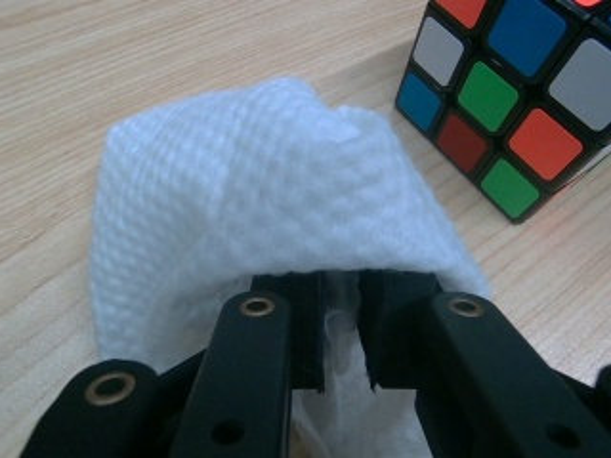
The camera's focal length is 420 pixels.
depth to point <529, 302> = 11 cm.
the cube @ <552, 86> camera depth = 9 cm.
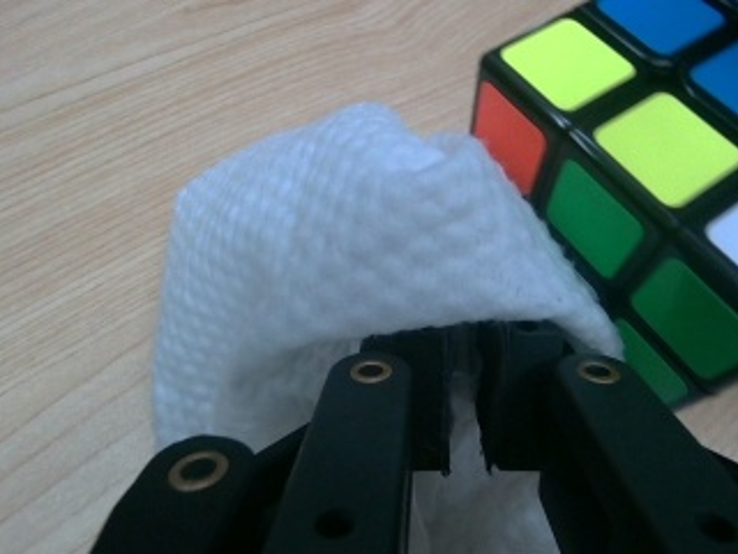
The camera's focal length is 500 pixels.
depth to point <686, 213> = 6 cm.
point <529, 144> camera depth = 7 cm.
